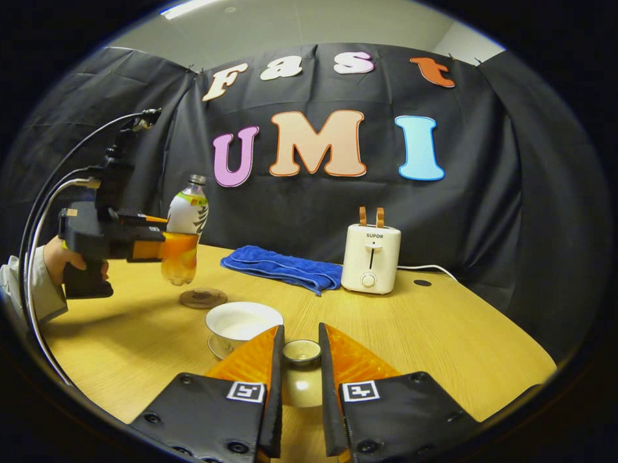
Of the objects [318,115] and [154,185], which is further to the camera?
[154,185]

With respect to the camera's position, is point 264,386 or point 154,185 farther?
point 154,185

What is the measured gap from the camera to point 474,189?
0.542 meters

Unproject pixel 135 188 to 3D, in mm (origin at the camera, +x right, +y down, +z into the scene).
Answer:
(-1031, -302, 894)

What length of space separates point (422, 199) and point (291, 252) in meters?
0.578

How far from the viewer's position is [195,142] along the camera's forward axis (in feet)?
3.339

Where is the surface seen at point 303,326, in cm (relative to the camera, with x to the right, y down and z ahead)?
(-0.9, 17.7, 30.7)

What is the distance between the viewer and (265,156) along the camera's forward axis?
88.3 centimetres

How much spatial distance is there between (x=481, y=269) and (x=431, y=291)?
32.5cm

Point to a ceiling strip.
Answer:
[192,7]

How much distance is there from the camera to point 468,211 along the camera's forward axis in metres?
0.561

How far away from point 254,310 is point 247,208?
75.2 cm

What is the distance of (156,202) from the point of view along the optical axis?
1031 mm

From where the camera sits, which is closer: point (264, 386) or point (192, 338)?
point (264, 386)

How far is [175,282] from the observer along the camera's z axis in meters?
0.253

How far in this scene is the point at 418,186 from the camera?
2.192 ft

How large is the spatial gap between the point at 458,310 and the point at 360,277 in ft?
0.835

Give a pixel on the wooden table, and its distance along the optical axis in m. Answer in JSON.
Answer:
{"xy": [458, 336], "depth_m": 0.242}

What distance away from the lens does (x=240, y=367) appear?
0.081m
